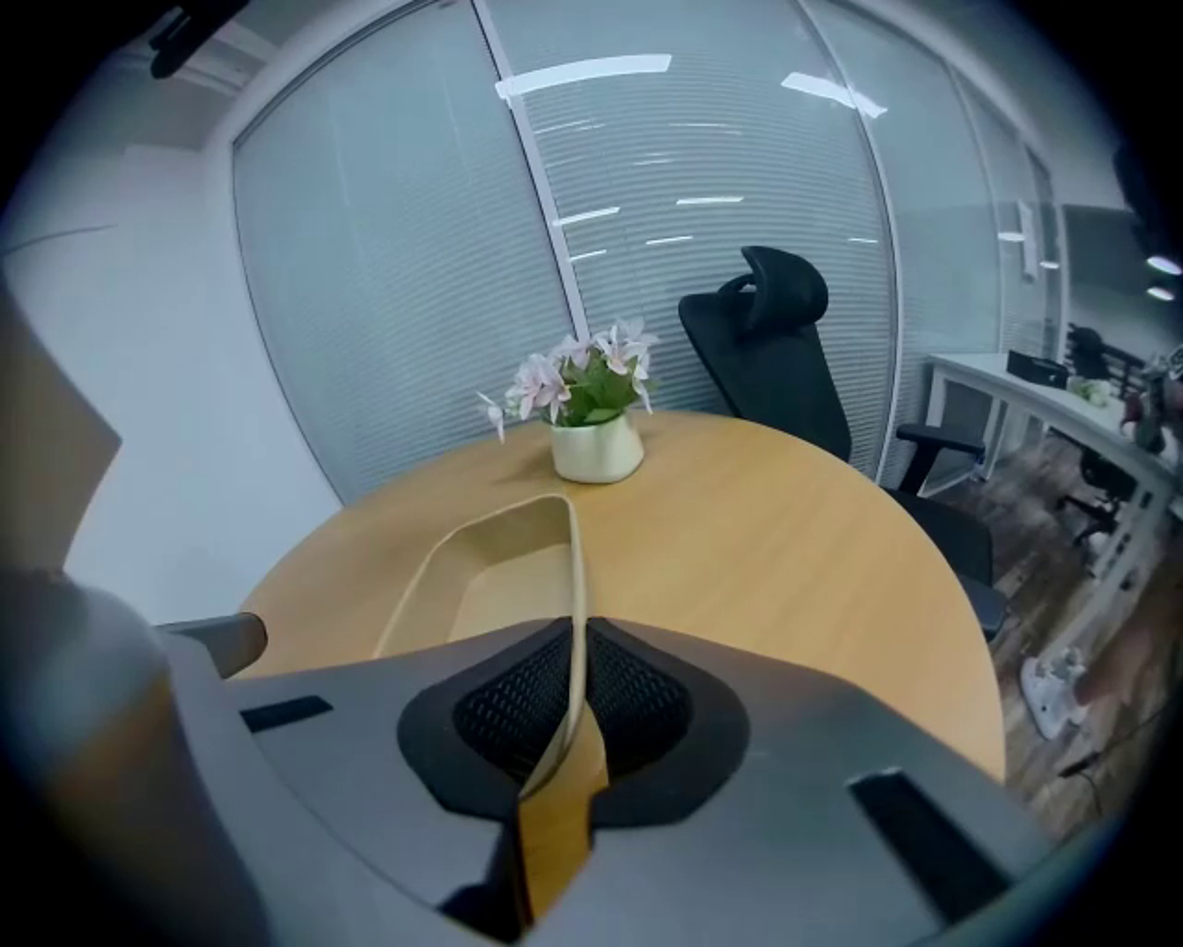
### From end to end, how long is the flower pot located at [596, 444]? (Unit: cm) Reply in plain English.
From one end to the other, the flower pot located at [596, 444] is roughly 12 cm.

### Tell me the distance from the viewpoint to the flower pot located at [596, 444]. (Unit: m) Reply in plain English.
The flower pot located at [596, 444] sits 0.33 m from the camera.

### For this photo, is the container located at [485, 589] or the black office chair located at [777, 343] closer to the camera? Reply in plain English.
Between the container located at [485, 589] and the black office chair located at [777, 343], the one closer to the camera is the container.

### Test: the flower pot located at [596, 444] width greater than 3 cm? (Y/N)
Y

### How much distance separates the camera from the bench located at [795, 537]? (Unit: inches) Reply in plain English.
Relative to the camera, the bench located at [795, 537] sits at a depth of 8 in.

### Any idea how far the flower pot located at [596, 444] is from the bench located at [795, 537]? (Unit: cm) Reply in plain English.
A straight line from the flower pot located at [596, 444] to the bench located at [795, 537] would be 23 cm long.

